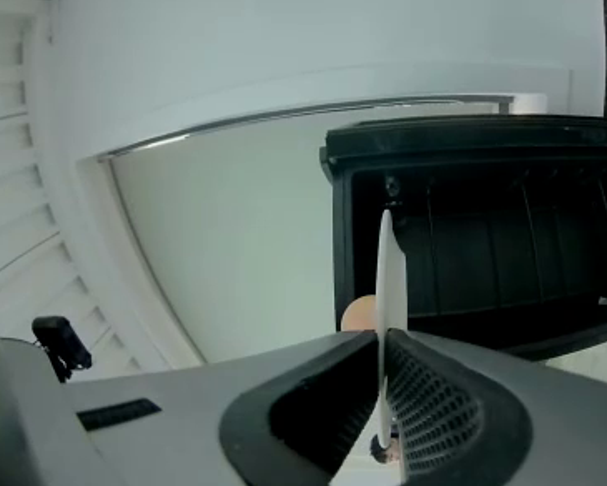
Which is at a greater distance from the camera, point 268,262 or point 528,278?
point 268,262
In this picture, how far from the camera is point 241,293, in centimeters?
169 centimetres
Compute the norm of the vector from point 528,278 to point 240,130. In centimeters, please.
135 centimetres
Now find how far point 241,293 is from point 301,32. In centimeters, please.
148 centimetres
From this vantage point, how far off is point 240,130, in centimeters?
119 centimetres
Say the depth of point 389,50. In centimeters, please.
66 centimetres
